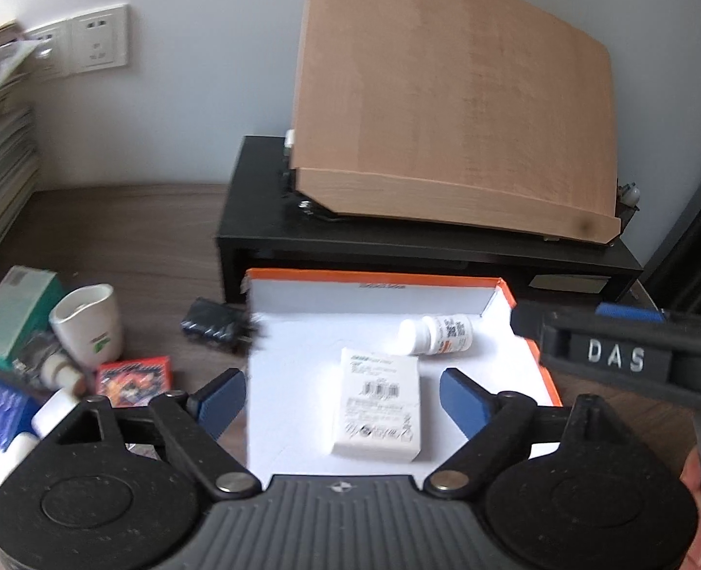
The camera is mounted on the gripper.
Does the white box at <379, 403> or point <466, 474> sit farther from the camera? Don't guess: give 'N/A' if it isn't shown. -> white box at <379, 403>
From where this photo was taken, how far away is point <315, 184>? [m] -> 0.270
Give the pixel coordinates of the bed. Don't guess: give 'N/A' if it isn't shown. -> N/A
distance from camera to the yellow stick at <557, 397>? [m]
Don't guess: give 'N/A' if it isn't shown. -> N/A
How far into the scene is point <582, 143>, counting from the camera? [m] -> 0.325
From this vantage point, how far off is the white cup at <87, 328>? [m]
Don't guess: give 'N/A' if it isn't shown. -> 0.203
